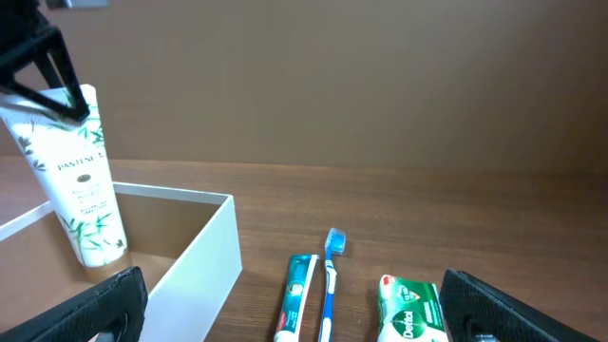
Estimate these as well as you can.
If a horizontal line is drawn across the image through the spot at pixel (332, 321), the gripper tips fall above it.
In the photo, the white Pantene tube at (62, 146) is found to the left of the gripper.
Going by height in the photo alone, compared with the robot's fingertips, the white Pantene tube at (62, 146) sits higher.
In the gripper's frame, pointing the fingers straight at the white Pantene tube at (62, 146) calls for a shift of 0.224m to the left and 0.027m down.
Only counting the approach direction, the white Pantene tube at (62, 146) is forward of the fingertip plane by 0.195m.
